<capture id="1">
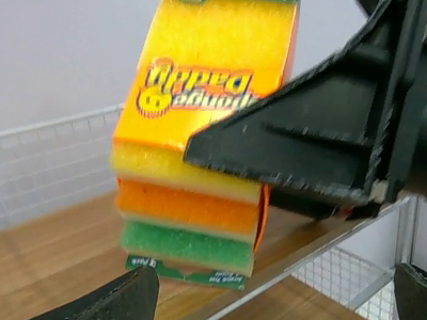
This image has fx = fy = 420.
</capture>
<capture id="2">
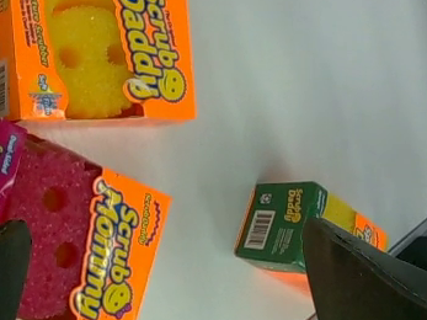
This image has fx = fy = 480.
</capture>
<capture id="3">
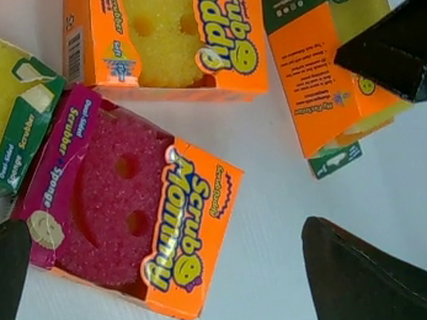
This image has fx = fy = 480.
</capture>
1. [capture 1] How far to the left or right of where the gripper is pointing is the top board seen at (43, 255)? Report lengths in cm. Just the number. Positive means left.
15.4
